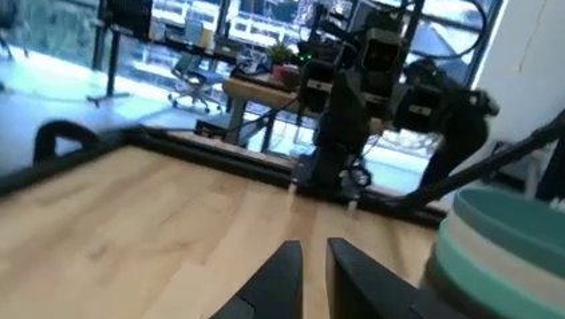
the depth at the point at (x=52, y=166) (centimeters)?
58.5 centimeters
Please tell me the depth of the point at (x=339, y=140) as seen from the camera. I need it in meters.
0.747 meters
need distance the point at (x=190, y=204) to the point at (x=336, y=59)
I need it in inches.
11.4 inches
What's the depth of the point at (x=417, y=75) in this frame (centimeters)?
60.7 centimeters
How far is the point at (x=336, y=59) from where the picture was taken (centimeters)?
62.4 centimeters
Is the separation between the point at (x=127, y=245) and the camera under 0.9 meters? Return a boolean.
true
